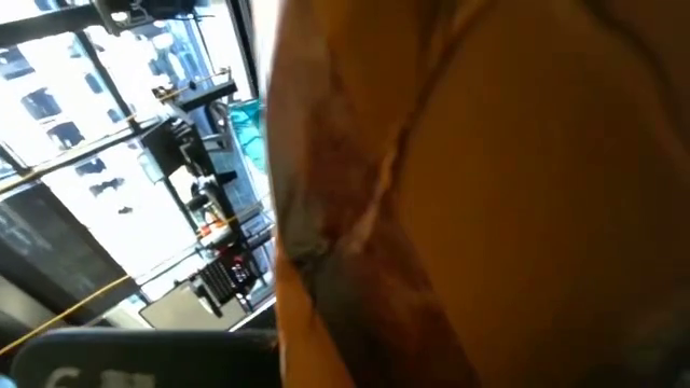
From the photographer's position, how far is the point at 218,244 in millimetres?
2356

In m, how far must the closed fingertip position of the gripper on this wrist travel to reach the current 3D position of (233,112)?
0.367

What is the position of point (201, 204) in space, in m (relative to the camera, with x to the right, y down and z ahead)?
(-1.022, 0.044, 2.417)

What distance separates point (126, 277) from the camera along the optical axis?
350.3 cm

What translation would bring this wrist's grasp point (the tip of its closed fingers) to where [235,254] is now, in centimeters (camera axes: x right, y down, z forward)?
(-78.9, 37.5, 230.0)

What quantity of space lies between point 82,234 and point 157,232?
0.628 metres

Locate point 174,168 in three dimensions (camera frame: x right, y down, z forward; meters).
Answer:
(-1.084, -0.182, 2.163)

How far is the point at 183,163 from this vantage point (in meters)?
2.153

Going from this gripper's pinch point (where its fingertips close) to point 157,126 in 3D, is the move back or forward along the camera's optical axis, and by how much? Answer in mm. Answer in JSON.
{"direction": "forward", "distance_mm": 1881}

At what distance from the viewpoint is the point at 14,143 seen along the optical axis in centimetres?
266.7

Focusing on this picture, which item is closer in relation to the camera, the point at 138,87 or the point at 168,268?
the point at 138,87

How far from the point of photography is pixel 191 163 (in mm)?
2058

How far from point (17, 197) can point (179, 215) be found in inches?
49.44

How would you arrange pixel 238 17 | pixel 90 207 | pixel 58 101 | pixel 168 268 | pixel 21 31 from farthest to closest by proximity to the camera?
pixel 168 268 > pixel 90 207 > pixel 58 101 > pixel 21 31 > pixel 238 17

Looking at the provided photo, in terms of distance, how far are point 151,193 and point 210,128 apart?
1097 mm

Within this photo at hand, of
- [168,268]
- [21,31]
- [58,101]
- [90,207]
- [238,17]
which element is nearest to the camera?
[238,17]

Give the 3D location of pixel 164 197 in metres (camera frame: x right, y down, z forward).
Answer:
(-1.849, -0.001, 3.493)

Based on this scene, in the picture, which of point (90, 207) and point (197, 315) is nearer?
point (90, 207)

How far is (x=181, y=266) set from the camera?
3.849 meters

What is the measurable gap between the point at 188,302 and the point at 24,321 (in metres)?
1.368

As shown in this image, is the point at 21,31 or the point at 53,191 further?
the point at 53,191

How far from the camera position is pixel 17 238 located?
112.69 inches

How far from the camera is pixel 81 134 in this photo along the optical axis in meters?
2.931

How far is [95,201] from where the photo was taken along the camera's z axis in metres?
3.133

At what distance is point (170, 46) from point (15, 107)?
122.1 centimetres

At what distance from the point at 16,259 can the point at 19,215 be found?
0.388 metres

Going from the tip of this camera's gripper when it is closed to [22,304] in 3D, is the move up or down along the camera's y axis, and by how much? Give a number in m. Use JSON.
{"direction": "down", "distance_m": 0.903}
